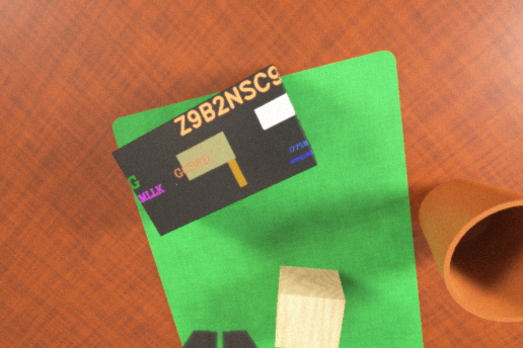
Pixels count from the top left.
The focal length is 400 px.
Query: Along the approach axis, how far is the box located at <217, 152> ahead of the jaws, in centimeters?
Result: 16.6 centimeters
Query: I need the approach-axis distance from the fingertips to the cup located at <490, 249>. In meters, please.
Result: 0.159 meters
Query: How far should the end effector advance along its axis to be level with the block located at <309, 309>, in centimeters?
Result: 14.7 centimeters
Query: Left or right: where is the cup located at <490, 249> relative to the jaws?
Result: right
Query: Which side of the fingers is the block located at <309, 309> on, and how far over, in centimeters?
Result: right by 6.7 centimeters
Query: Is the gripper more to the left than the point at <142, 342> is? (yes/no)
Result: no
